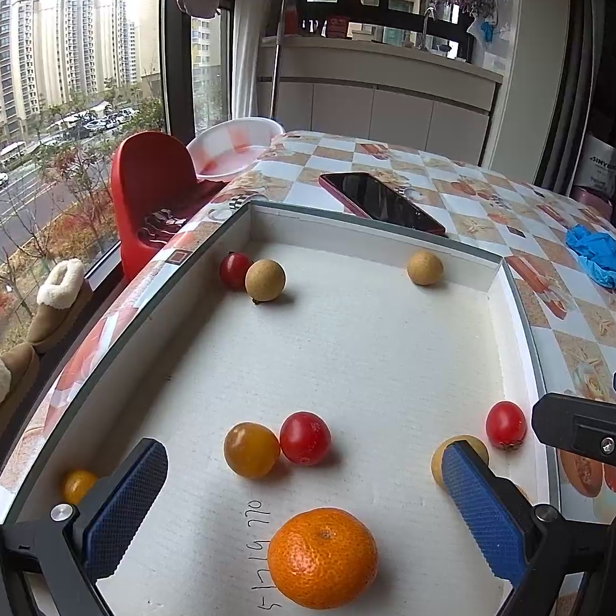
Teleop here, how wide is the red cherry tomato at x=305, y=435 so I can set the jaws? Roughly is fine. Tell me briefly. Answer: To grasp the red cherry tomato at x=305, y=435, the gripper must open about 21 mm.
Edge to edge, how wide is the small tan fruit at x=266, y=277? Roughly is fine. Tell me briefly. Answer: Width-wise, the small tan fruit at x=266, y=277 comes in at 25 mm.
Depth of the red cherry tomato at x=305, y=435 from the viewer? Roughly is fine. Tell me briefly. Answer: From the lens, the red cherry tomato at x=305, y=435 is about 131 mm away.
